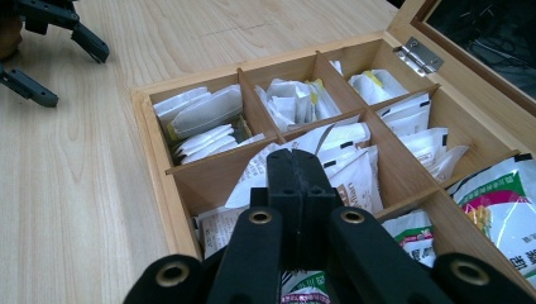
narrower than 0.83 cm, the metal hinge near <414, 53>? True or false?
False.
